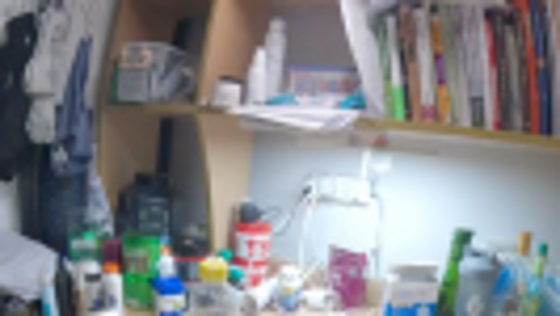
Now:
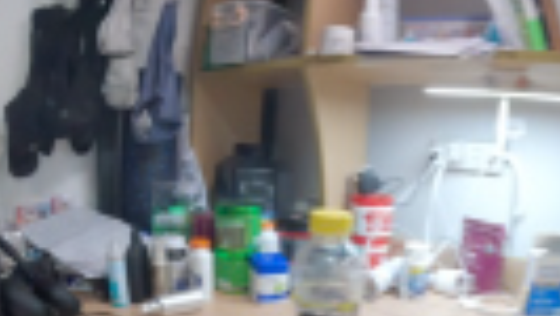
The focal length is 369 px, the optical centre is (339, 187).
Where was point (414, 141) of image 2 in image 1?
[292, 173]
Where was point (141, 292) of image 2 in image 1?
[67, 311]
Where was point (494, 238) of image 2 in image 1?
[356, 263]
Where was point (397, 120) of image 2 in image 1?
[279, 153]
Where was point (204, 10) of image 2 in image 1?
[113, 44]
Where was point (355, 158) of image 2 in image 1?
[239, 188]
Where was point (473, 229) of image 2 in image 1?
[338, 255]
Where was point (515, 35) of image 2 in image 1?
[379, 101]
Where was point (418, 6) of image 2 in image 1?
[304, 53]
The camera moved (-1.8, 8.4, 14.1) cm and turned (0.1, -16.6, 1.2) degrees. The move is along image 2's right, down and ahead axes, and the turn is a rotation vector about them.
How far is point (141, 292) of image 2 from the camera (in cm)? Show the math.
Match in image 1: (67, 311)
Lens distortion: too large to triangulate
Estimated depth ≈ 58.2 cm
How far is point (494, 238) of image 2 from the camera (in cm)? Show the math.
Match in image 1: (356, 263)
Lens distortion: too large to triangulate
Estimated depth ≈ 71.9 cm
